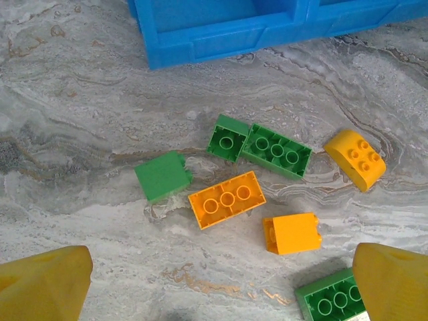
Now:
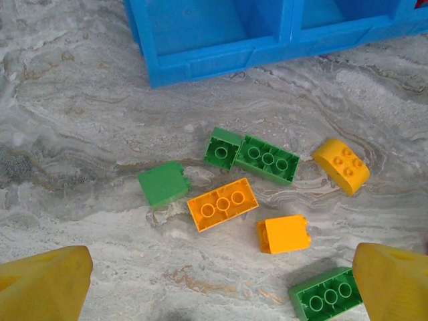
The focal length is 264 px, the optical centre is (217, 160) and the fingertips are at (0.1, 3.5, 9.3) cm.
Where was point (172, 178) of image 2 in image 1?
[173, 170]
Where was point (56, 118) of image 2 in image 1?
[45, 101]
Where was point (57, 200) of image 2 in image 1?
[47, 191]
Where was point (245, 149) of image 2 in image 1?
[252, 139]
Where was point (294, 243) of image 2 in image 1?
[304, 243]
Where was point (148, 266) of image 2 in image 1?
[146, 264]
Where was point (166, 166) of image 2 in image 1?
[166, 157]
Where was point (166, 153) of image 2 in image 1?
[166, 142]
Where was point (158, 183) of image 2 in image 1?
[157, 175]
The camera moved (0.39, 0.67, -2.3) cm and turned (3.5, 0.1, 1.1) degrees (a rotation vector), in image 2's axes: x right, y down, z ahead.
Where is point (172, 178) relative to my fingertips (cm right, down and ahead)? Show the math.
Match in image 1: (173, 170)
Lens distortion: small
Without the rotation = (173, 170) rotated by (-3.5, -0.1, -1.1) degrees = (173, 187)
Parallax in y = 187 - 178 = 9 px, too small to triangulate
Estimated depth ≈ 24.6 cm
Right of the camera = (x - centre x) * depth / focal length = (172 - 217) * 24.6 / 264 = -4.2 cm
Down from the camera = (y - centre y) * depth / focal length = (178 - 160) * 24.6 / 264 = 1.7 cm
Offset = (right, down, depth) - fingertips = (-4.2, 1.7, 24.6) - (0.1, 3.5, 9.3) = (-4.3, -1.8, 15.3) cm
Between the fingers? no
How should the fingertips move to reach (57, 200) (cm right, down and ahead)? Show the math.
Match in image 1: (47, 191)
Lens distortion: small
Without the rotation = (47, 191) rotated by (-3.5, -0.1, -1.1) degrees = (46, 211)
Parallax in x = 46 - 57 = -11 px
Pixels from centre = 46 - 217 = -171 px
Depth = (focal length * move right - pixels from centre * move ahead) / parallax = (264 * 0.39 - (-171) * (-2.3)) / (-11) = (102.96 - 393.3) / (-11) = -290.34 / (-11) = 26.4 cm
Right of the camera ≈ -16.3 cm
Down from the camera ≈ 4.0 cm
Offset = (right, down, depth) - fingertips = (-16.3, 4.0, 26.4) - (0.1, 3.5, 9.3) = (-16.4, 0.5, 17.1) cm
Between the fingers? no
